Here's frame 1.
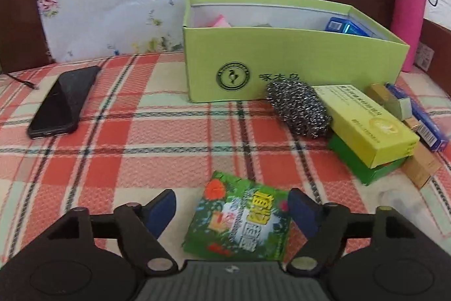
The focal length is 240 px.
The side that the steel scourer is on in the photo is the right.
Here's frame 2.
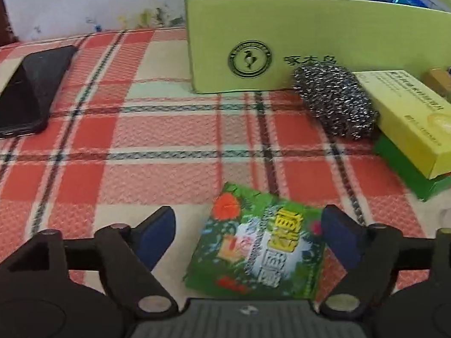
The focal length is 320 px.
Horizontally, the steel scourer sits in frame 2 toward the right.
